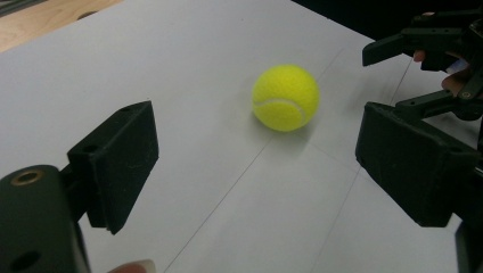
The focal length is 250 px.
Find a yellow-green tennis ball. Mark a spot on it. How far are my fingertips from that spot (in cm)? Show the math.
Where the fingertips would meet: at (252, 125), depth ≈ 10.8 cm
Yellow-green tennis ball: at (285, 98), depth ≈ 22.1 cm
Ahead = object depth − fingertip depth = 22.1 − 10.8 = 11.3 cm
Right of the fingertips ≈ 3.4 cm
Down from the fingertips ≈ -3.0 cm
Straight-line distance = √(ahead² + right² + down²) = √(11.3² + 3.4² + (-3.0)²) = 12.2 cm
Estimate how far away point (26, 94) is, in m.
0.25
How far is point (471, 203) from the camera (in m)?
0.06
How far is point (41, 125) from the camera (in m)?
0.23
